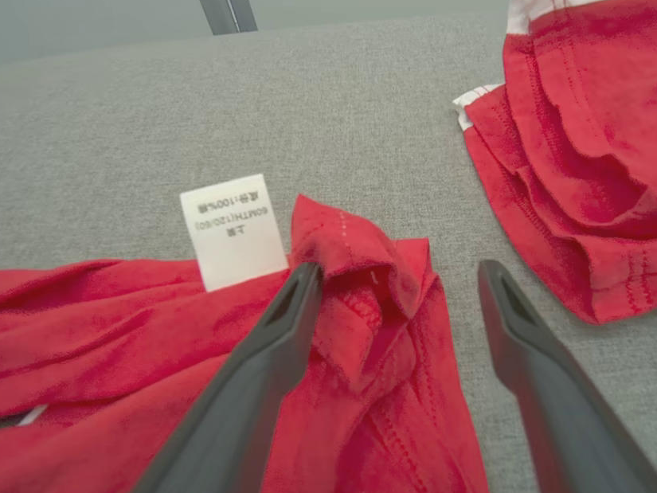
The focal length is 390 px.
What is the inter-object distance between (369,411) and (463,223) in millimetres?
90

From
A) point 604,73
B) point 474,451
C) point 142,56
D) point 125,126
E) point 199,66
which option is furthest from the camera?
point 142,56

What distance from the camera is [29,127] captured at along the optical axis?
0.28 meters

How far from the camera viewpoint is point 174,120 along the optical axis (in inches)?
9.96

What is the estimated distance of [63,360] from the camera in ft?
0.45

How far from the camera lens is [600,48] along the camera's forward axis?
16.9cm

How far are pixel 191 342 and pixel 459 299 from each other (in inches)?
3.73

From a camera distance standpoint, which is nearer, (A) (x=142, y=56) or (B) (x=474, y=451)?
(B) (x=474, y=451)

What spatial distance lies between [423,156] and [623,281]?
0.368 feet

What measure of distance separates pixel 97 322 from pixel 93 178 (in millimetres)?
118

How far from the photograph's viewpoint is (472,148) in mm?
192

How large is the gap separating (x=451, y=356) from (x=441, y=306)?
0.73 inches

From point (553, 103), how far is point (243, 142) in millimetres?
162

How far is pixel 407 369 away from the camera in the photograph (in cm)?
12.4

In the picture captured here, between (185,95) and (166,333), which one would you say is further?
(185,95)

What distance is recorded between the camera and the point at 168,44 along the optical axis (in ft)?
1.19

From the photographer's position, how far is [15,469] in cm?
11.2

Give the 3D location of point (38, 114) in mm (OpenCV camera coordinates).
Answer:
(-198, -91, 291)

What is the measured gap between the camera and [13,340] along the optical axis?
0.14 metres

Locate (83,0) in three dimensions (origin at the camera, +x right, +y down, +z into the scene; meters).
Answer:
(-0.376, -0.379, 0.636)

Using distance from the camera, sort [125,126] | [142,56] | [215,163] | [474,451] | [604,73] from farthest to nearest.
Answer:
[142,56] → [125,126] → [215,163] → [604,73] → [474,451]

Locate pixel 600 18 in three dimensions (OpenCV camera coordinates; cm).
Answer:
(12.8, -10.9, 16.6)

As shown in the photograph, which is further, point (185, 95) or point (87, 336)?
point (185, 95)
